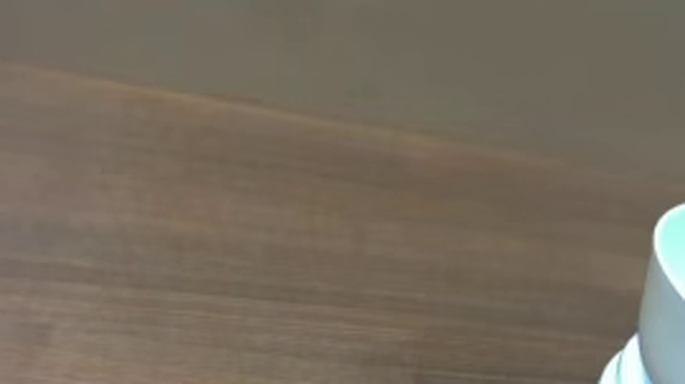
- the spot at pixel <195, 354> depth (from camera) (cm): 36.4
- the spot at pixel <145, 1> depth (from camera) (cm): 58.0
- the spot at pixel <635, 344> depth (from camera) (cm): 34.2
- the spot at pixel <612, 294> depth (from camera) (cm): 47.5
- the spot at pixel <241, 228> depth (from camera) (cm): 46.1
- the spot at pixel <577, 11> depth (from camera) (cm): 58.2
